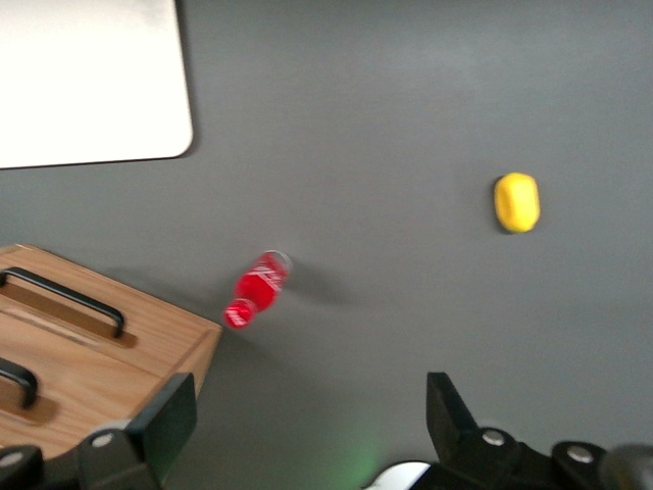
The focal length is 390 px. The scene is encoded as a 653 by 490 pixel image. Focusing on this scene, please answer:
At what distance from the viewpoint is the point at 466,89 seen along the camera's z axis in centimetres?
52.6

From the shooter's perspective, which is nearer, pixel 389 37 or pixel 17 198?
pixel 389 37

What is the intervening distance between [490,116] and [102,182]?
22.18 inches

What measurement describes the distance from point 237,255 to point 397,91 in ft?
1.079

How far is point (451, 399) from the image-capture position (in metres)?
0.117

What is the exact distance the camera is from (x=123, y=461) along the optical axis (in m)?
0.087

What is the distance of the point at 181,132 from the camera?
55.1 centimetres

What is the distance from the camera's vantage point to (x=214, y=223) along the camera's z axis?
58.5cm

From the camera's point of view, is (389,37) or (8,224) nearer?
(389,37)

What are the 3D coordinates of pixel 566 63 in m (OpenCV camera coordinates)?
(0.310, -0.239, 0.513)

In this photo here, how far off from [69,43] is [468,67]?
1.779 feet

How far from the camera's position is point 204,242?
59.3cm

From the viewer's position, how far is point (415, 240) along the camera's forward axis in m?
0.578

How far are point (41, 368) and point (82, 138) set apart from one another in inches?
12.96

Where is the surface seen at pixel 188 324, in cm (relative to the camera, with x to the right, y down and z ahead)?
(-21.3, 11.7, 58.4)

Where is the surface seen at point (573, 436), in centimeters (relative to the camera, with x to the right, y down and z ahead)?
(40.1, 31.6, 64.4)

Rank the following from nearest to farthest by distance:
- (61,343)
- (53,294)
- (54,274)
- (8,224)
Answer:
(61,343) < (53,294) < (54,274) < (8,224)

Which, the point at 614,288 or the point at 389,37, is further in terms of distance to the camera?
the point at 614,288

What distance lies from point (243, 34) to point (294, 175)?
19.7 centimetres

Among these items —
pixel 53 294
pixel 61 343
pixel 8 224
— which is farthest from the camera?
pixel 8 224

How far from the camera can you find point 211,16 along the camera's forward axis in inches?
20.38

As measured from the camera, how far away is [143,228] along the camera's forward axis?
592 millimetres

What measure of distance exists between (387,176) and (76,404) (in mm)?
451
